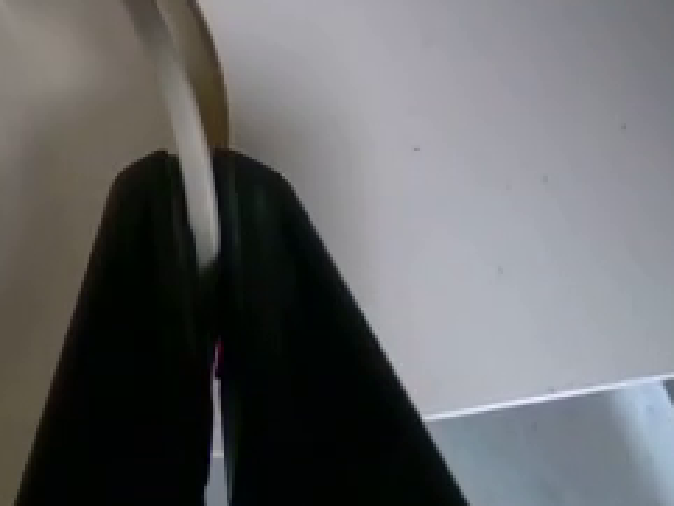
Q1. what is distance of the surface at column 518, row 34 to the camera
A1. Around 8.0 in

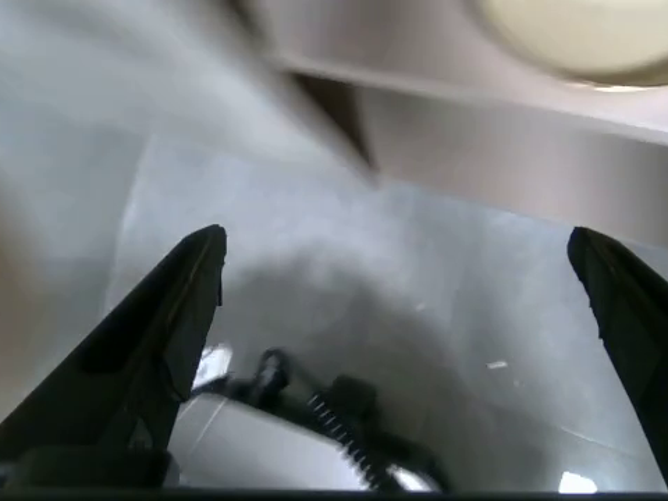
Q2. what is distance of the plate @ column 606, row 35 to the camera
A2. Around 8.4 in

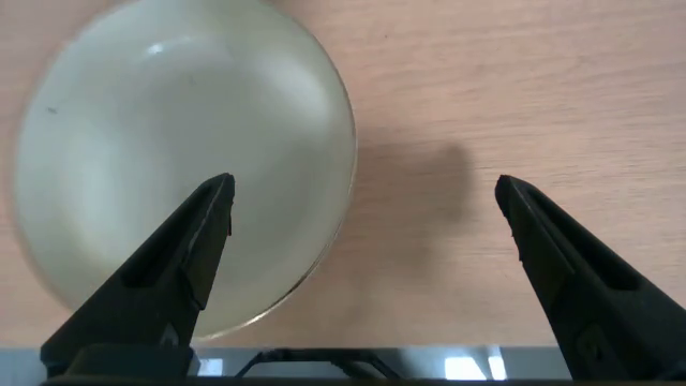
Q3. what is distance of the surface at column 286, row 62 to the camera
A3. Around 6.4 in

